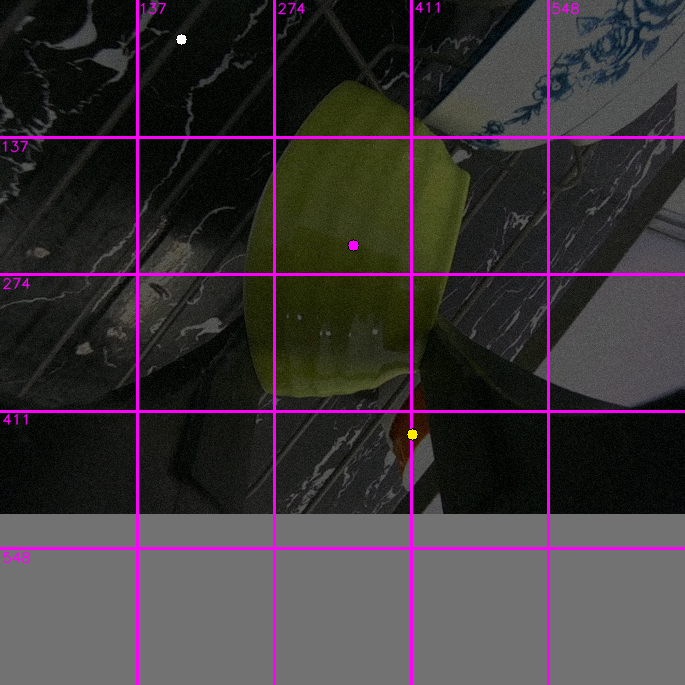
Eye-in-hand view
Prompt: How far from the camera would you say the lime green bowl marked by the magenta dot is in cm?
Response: roughly 10.3 centimetres

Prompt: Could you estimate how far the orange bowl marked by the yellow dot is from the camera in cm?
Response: roughly 27.3 centimetres

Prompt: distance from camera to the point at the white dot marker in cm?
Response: roughly 14.8 centimetres

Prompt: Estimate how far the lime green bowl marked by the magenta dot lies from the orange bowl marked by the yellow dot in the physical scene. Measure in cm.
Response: roughly 21.0 centimetres

